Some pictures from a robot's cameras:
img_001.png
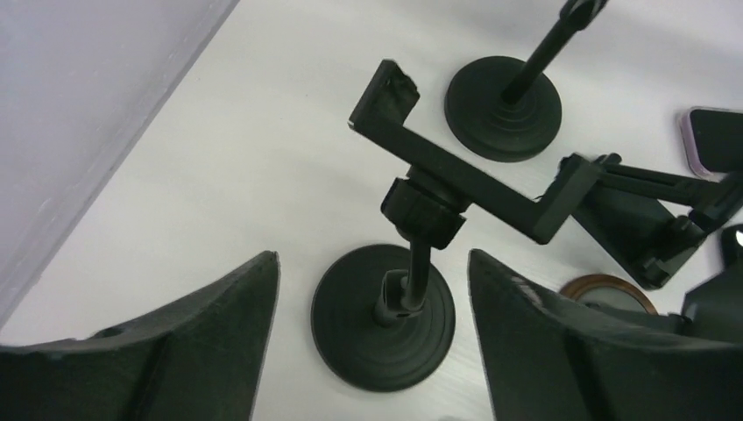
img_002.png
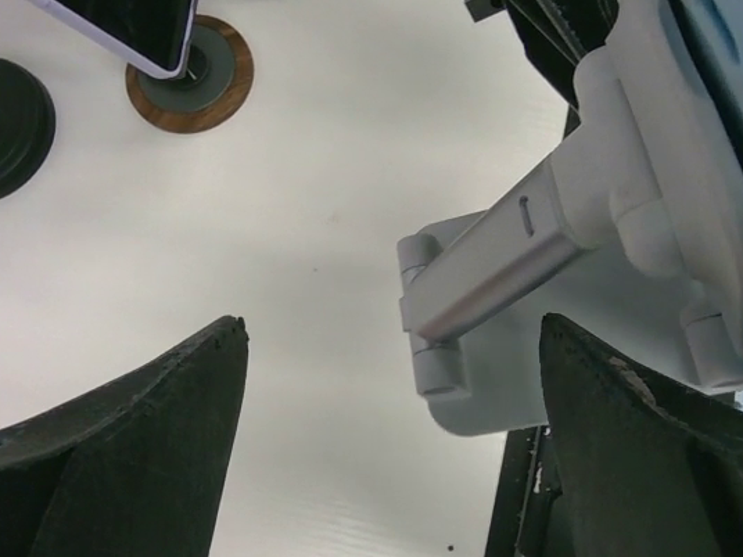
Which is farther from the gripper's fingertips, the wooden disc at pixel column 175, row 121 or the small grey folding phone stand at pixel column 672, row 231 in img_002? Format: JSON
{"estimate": "wooden disc"}
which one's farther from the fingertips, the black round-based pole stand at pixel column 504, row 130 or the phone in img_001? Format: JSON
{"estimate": "phone"}
